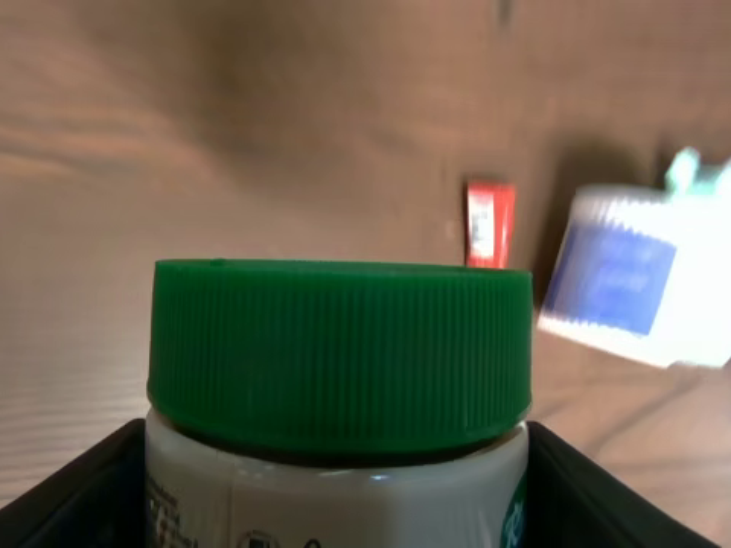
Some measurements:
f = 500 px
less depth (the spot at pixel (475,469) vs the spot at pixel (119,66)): the spot at pixel (475,469)
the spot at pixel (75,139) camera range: 10.0in
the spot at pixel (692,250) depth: 10.4in
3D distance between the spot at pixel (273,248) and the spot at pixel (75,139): 4.8in
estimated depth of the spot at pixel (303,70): 11.1in
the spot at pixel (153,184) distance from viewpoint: 10.5in
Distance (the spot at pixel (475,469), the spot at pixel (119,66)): 10.9in
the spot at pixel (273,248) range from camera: 11.3in
